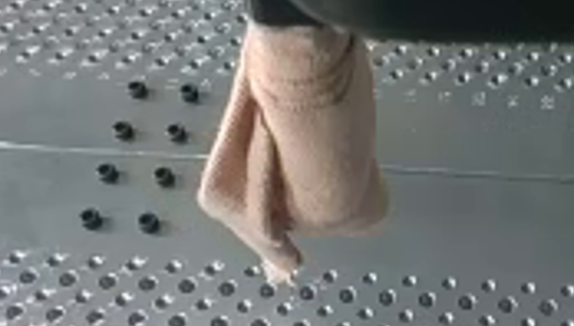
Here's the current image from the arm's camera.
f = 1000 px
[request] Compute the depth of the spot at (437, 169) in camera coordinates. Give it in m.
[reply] 0.542
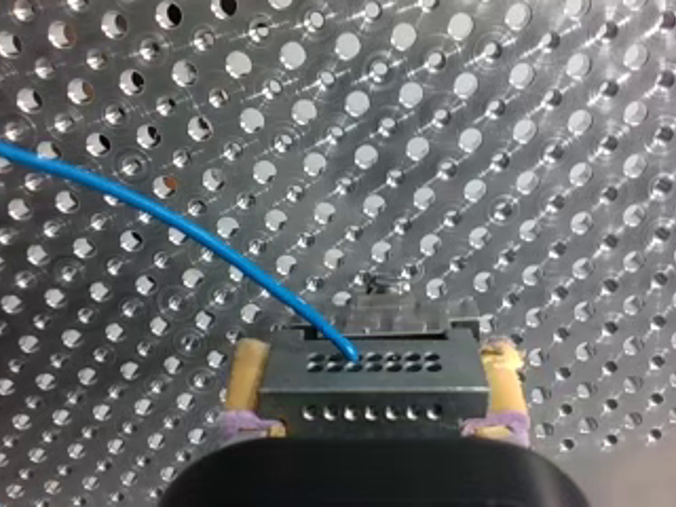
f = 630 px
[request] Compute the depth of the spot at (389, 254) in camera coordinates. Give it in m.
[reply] 0.258
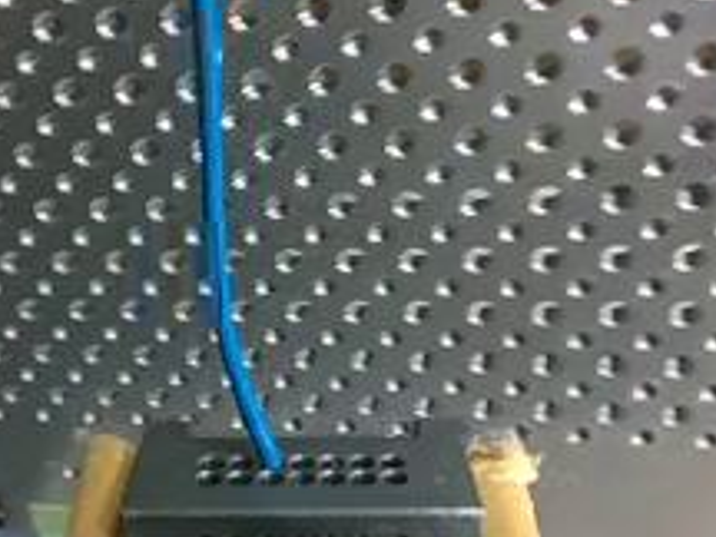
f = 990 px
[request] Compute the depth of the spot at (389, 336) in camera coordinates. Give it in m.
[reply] 0.335
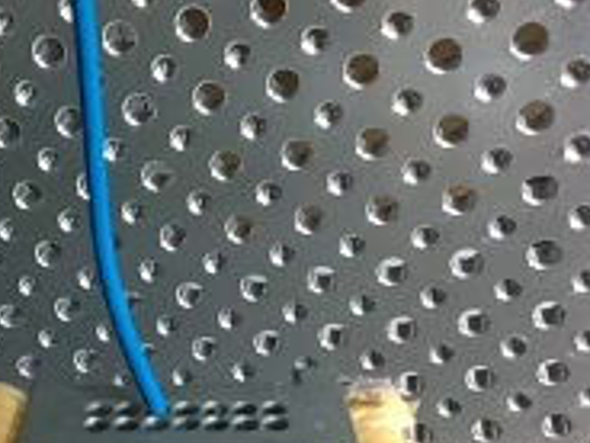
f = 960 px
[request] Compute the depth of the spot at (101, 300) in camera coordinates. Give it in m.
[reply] 0.291
